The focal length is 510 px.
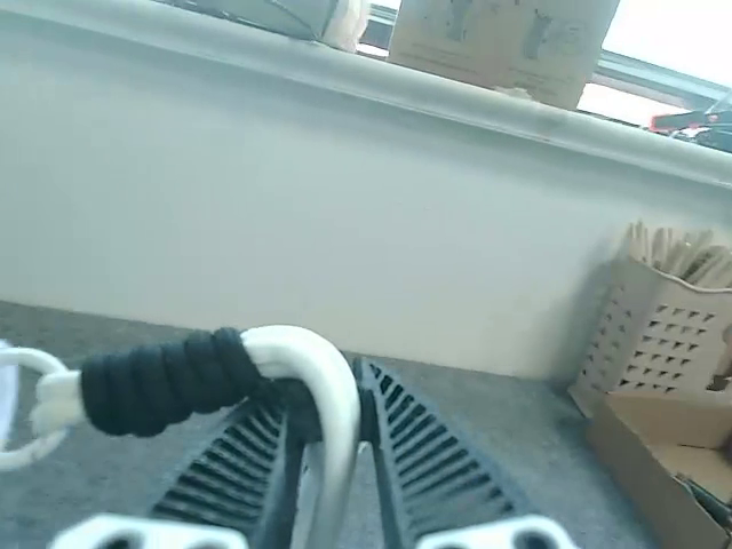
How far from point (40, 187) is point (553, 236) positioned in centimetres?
48.0

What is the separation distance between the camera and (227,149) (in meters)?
0.461

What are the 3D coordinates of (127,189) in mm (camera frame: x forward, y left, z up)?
(455, 221, 75)

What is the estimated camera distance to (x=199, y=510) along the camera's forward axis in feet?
0.262

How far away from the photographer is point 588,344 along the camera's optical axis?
1.953ft

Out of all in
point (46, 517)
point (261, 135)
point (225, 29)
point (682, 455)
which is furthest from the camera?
point (682, 455)

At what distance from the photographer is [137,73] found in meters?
0.427

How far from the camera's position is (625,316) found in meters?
0.524

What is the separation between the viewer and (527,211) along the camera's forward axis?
523mm

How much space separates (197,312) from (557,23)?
435mm

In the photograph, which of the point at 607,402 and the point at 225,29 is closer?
the point at 225,29

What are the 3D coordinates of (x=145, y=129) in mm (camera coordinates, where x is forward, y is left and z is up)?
(443, 199, 124)

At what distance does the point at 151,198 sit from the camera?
46.1 cm

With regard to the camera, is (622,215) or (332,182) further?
(622,215)

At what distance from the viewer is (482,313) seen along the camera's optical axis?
558mm

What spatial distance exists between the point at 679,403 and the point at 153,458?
48.9 cm

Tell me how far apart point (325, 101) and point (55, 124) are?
22.3 cm

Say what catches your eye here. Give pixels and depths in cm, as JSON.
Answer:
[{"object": "perforated basket", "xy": [662, 327], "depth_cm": 49.7}]
